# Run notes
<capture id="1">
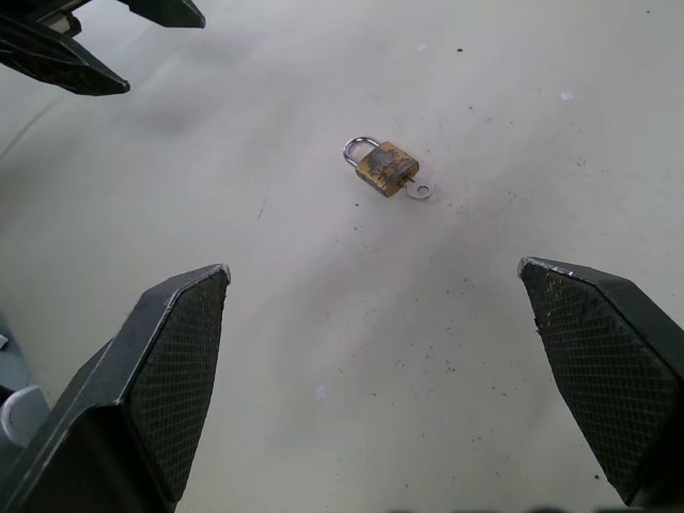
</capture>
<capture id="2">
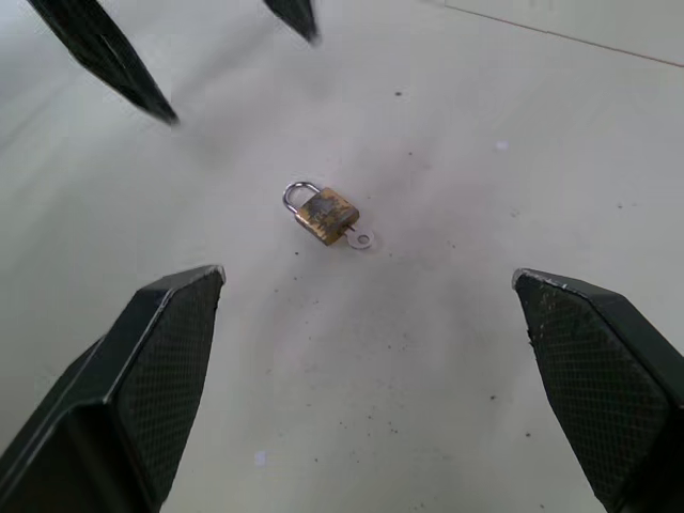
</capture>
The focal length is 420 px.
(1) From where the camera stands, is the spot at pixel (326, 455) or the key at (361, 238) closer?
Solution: The spot at pixel (326, 455).
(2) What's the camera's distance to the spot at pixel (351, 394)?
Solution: 6.3 inches.
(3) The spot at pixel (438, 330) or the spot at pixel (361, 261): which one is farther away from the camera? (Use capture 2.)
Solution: The spot at pixel (361, 261).
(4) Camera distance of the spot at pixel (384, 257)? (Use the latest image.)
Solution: 7.5 inches.
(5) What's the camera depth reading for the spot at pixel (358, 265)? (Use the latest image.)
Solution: 7.6 inches.
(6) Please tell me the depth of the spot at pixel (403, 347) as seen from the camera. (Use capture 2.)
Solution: 6.5 inches.
